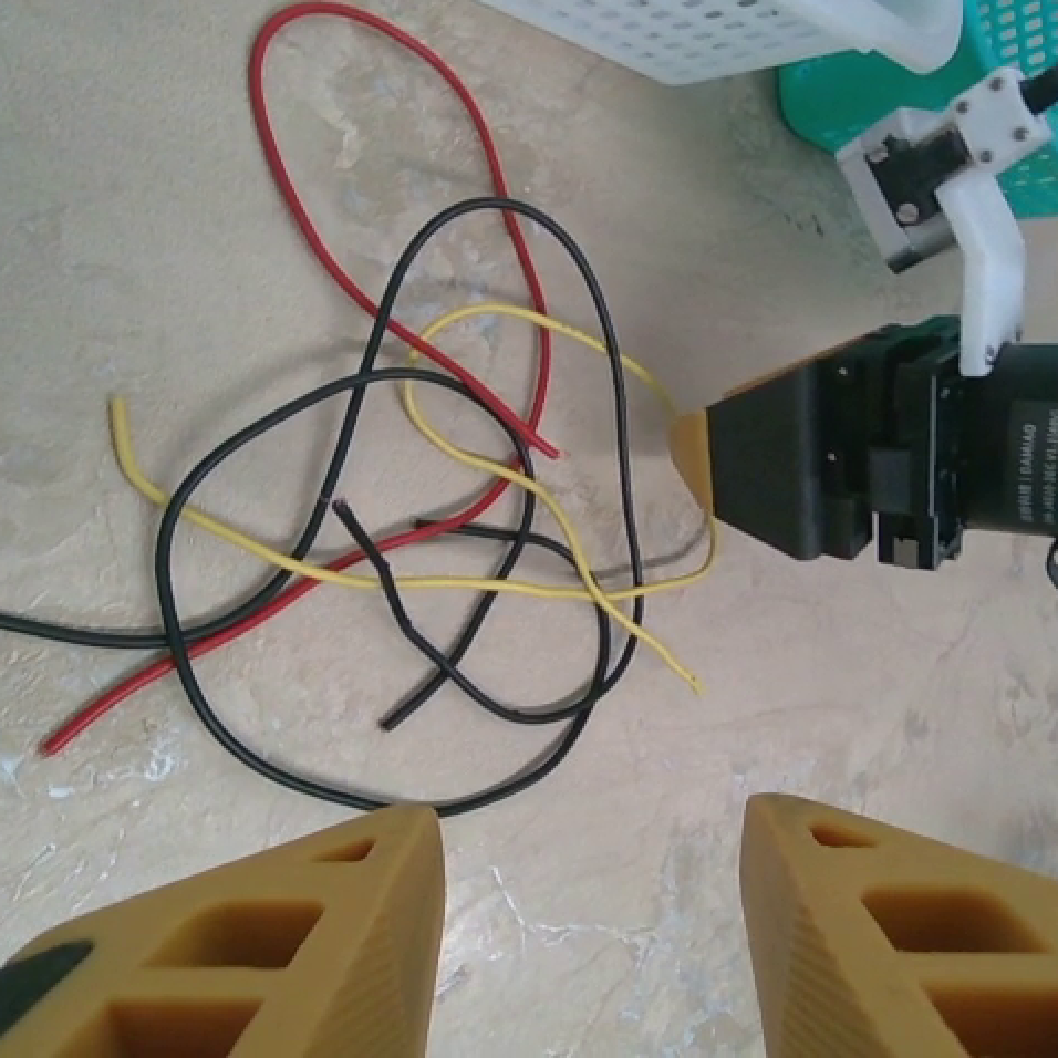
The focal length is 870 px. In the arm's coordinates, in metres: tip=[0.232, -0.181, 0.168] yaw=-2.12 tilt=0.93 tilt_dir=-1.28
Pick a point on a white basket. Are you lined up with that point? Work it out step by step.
White basket: pixel (671, 38)
Spot straight below the gripper: (156, 747)
Offset right in the image ≈ 0.130 m
Offset up in the image ≈ 0.237 m
Image right, in the arm's axes = (cos(yaw), sin(yaw)) = (cos(-2.12), sin(-2.12)) = (-0.522, -0.853)
Image up, in the arm's axes = (-sin(yaw), cos(yaw)) = (0.853, -0.522)
Move = offset right × image right + offset up × image up = 0.130 × (-0.522, -0.853) + 0.237 × (0.853, -0.522) = (0.134, -0.235) m
New position = tip + move = (0.232, -0.181) + (0.134, -0.235) = (0.366, -0.416) m
Distance to move = √(0.134² + (-0.235)²) = 0.271 m
Lined up (within 0.02 m)? 0.271 ≥ 0.02, so no
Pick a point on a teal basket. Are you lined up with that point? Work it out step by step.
Teal basket: pixel (855, 83)
Spot straight below the gripper: (156, 747)
Offset right in the image ≈ 0.236 m
Offset up in the image ≈ 0.269 m
Image right, in the arm's axes = (cos(yaw), sin(yaw)) = (cos(-2.12), sin(-2.12)) = (-0.522, -0.853)
Image up, in the arm's axes = (-sin(yaw), cos(yaw)) = (0.853, -0.522)
Move = offset right × image right + offset up × image up = 0.236 × (-0.522, -0.853) + 0.269 × (0.853, -0.522) = (0.106, -0.342) m
New position = tip + move = (0.232, -0.181) + (0.106, -0.342) = (0.338, -0.523) m
Distance to move = √(0.106² + (-0.342)²) = 0.358 m
Lined up (within 0.02 m)? 0.358 ≥ 0.02, so no
